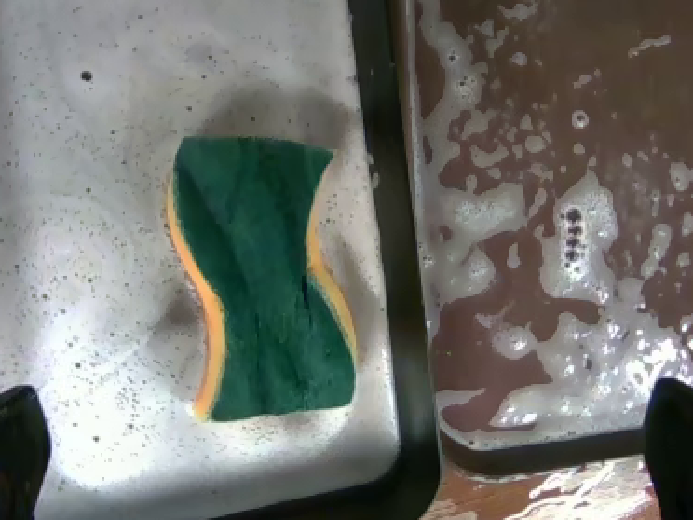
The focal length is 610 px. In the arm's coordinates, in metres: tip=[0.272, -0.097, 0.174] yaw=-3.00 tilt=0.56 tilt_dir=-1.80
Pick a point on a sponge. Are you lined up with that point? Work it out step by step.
Sponge: at (280, 369)
Going straight down, the gripper lands at: (265, 307)
Error right in the picture: about 0.007 m
Error up in the picture: about -0.025 m
Picture right, in the arm's axes = (cos(yaw), sin(yaw)) = (cos(-3.00), sin(-3.00)) = (-0.990, -0.141)
Picture up, in the arm's axes = (-sin(yaw), cos(yaw)) = (0.141, -0.990)
Move = error right * picture right + error up * picture up = 0.007 * (-0.990, -0.141) + (-0.025) * (0.141, -0.990) = (-0.010, 0.024) m
Goal = tip + move = (0.272, -0.097) + (-0.010, 0.024) = (0.262, -0.073) m
Length of the move = sqrt((-0.010)^2 + 0.024^2) = 0.026 m
Lined up (within 0.02 m)? 0.026 >= 0.02, so no
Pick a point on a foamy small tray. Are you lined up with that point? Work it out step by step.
Foamy small tray: at (118, 15)
Going straight down, the gripper lands at: (265, 307)
Error right in the picture: about -0.065 m
Error up in the picture: about 0.126 m
Picture right, in the arm's axes = (cos(yaw), sin(yaw)) = (cos(-3.00), sin(-3.00)) = (-0.990, -0.141)
Picture up, in the arm's axes = (-sin(yaw), cos(yaw)) = (0.141, -0.990)
Move = error right * picture right + error up * picture up = -0.065 * (-0.990, -0.141) + 0.126 * (0.141, -0.990) = (0.082, -0.116) m
Goal = tip + move = (0.272, -0.097) + (0.082, -0.116) = (0.354, -0.213) m
Length of the move = sqrt(0.082^2 + (-0.116)^2) = 0.142 m
Lined up (within 0.02 m)? 0.142 >= 0.02, so no
